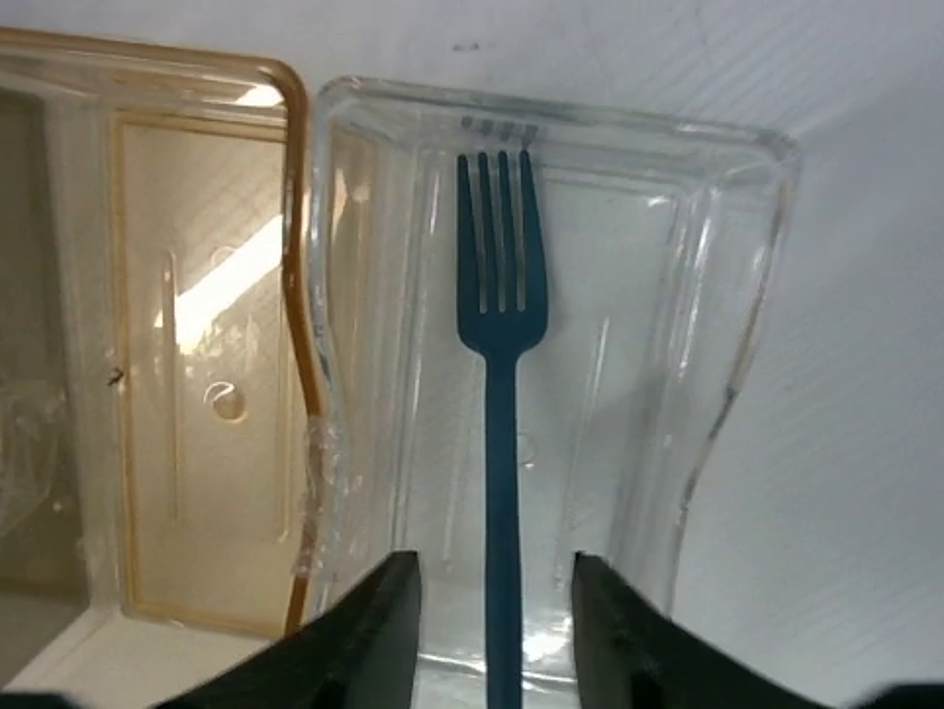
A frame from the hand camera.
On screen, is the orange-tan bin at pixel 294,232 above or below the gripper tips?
above
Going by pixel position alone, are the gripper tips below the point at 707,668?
no
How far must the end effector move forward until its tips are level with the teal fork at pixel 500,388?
5.5 cm
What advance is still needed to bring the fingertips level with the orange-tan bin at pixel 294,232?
8.8 cm
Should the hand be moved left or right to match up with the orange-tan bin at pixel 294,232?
left
